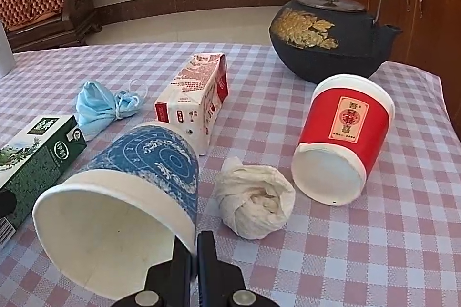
<question>Reading the picture downward from its upper edge, which comes last, the blue face mask or the black iron teapot?</question>
<answer>the blue face mask</answer>
<question>Seen from the camera, is the motion left or right when the hand shifts sideways from where the crumpled tissue is to where the blue paper cup located at x=135, y=198 is?</question>
<answer>left</answer>
<question>A rope from the camera is just long enough to reach the black iron teapot. Would it reach the red paper cup located at x=342, y=140 too?</question>
<answer>yes</answer>
<question>Measuring each object's horizontal distance from the right edge of the image, which is farther, the blue face mask or the red paper cup located at x=342, y=140?</question>
<answer>the blue face mask</answer>
<question>Moving at the same steady speed straight from the camera, which could the gripper reach first, the black iron teapot or the red paper cup located at x=342, y=140?</question>
<answer>the red paper cup</answer>
<question>If you listed the objects in the order a Hebrew reader scans a line, which comes last, the blue face mask or the black iron teapot?</question>
<answer>the blue face mask</answer>
